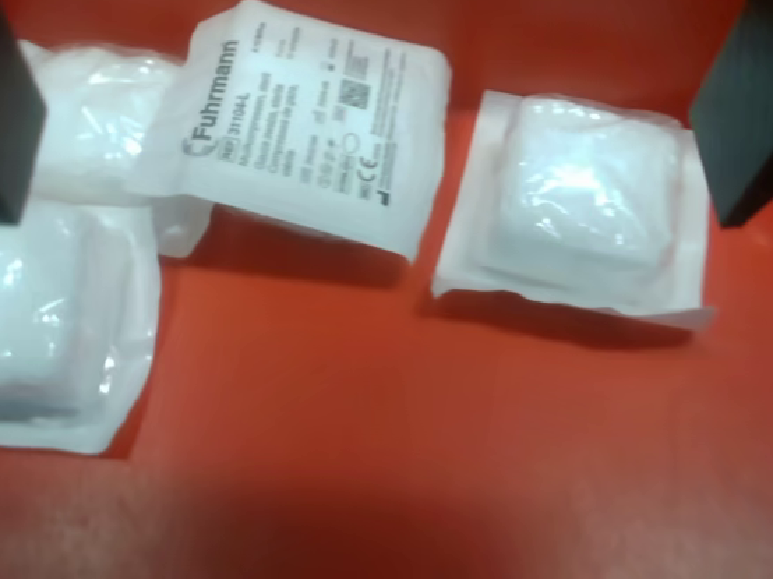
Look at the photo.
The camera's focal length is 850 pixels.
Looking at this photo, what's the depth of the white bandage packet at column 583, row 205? 0.227 metres from the camera.
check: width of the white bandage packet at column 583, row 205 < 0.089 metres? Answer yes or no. yes
